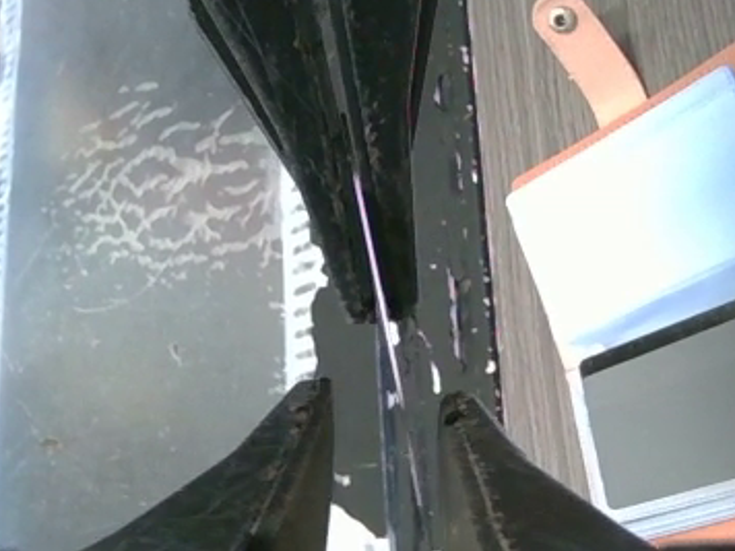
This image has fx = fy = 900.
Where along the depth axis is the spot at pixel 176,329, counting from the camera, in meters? Roughly 0.519 meters.
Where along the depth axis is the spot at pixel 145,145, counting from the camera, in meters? Roughly 0.579 meters.
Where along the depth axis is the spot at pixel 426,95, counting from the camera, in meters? Roughly 0.409 meters.
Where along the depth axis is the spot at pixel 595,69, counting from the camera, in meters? Roughly 0.334 meters.
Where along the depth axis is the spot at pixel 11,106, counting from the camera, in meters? Roughly 0.754 meters.
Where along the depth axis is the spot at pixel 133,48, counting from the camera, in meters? Roughly 0.613 meters.
